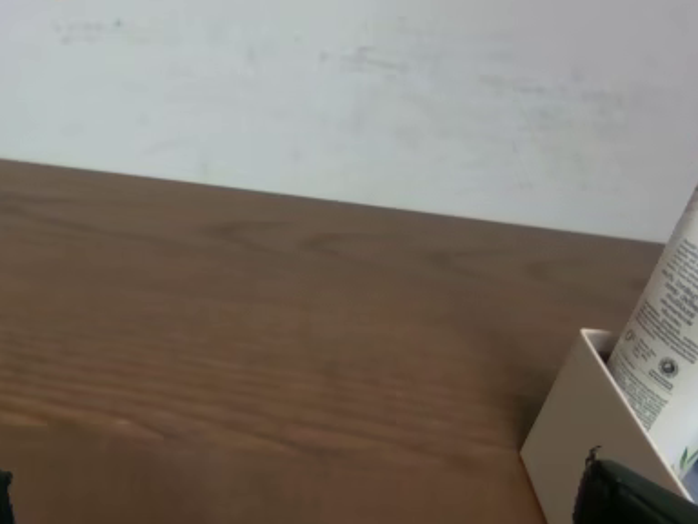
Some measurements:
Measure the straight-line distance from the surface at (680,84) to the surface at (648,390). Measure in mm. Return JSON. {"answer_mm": 441}
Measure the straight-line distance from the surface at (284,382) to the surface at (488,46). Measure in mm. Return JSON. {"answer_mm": 379}
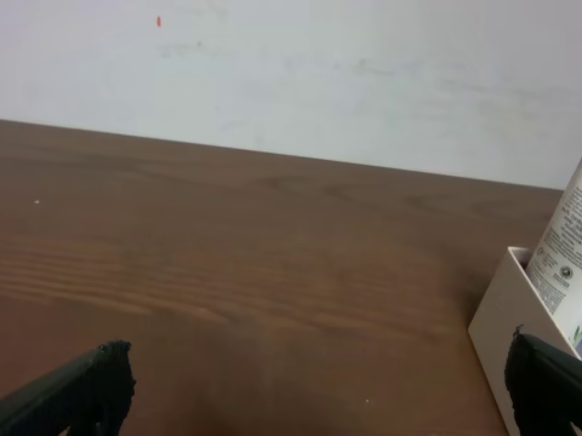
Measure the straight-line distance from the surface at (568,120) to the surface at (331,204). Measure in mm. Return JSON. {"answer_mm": 389}
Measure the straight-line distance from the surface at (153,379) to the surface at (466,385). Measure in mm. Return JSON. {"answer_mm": 229}
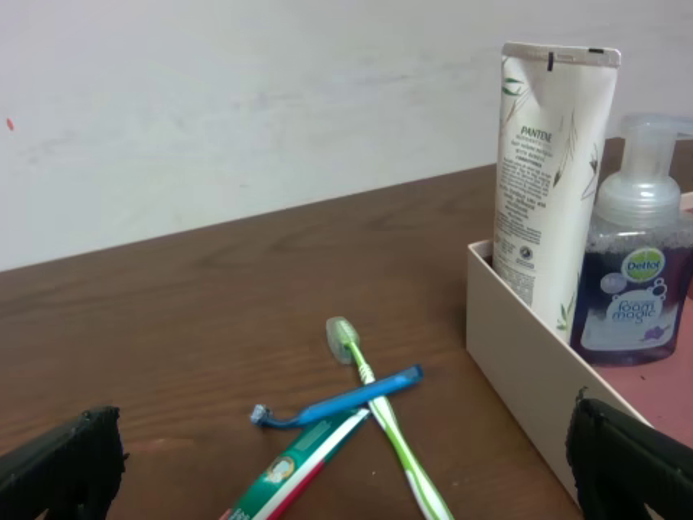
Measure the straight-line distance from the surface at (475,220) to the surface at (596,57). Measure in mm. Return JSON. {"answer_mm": 338}
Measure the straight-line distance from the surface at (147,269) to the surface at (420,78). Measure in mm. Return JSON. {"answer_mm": 406}
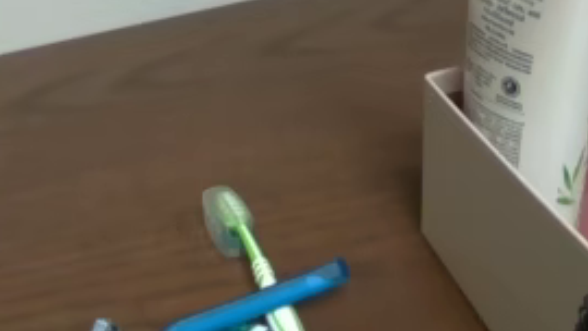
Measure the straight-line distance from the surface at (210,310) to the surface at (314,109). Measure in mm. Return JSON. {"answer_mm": 182}
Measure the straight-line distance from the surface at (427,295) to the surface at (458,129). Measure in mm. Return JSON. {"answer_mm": 88}
